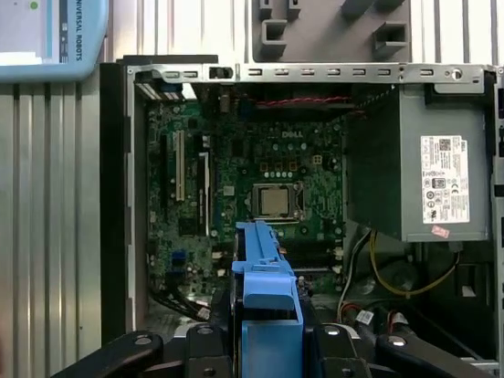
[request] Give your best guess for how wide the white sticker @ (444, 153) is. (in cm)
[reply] 4.1
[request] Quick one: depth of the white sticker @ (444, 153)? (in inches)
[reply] 12.5
